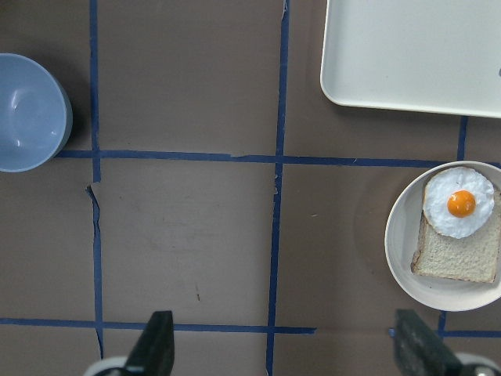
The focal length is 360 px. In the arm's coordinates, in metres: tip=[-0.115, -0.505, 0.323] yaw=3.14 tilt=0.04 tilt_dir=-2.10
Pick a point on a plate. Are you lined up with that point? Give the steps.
Plate: pixel (442, 294)
Going straight down, the gripper lands at: (259, 211)
Offset right in the picture ~ 0.248 m
Offset up in the picture ~ -0.119 m
Picture right, in the arm's axes = (cos(yaw), sin(yaw)) = (cos(3.14), sin(3.14)) = (-1.000, 0.002)
Picture up, in the arm's axes = (-sin(yaw), cos(yaw)) = (-0.002, -1.000)
Move = offset right * picture right + offset up * picture up = 0.248 * (-1.000, 0.002) + (-0.119) * (-0.002, -1.000) = (-0.248, 0.119) m
Goal = tip + move = (-0.115, -0.505) + (-0.248, 0.119) = (-0.363, -0.386) m
Distance to move = sqrt((-0.248)**2 + 0.119**2) = 0.275 m
Lined up (within 0.02 m)? 0.275 >= 0.02, so no
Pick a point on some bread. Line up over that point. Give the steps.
Bread: pixel (466, 258)
Going straight down, the gripper lands at: (259, 211)
Offset right in the picture ~ 0.274 m
Offset up in the picture ~ -0.067 m
Picture right, in the arm's axes = (cos(yaw), sin(yaw)) = (cos(3.14), sin(3.14)) = (-1.000, 0.002)
Picture up, in the arm's axes = (-sin(yaw), cos(yaw)) = (-0.002, -1.000)
Move = offset right * picture right + offset up * picture up = 0.274 * (-1.000, 0.002) + (-0.067) * (-0.002, -1.000) = (-0.274, 0.068) m
Goal = tip + move = (-0.115, -0.505) + (-0.274, 0.068) = (-0.389, -0.437) m
Distance to move = sqrt((-0.274)**2 + 0.068**2) = 0.282 m
Lined up to begin with (within 0.02 m)? 0.282 >= 0.02, so no
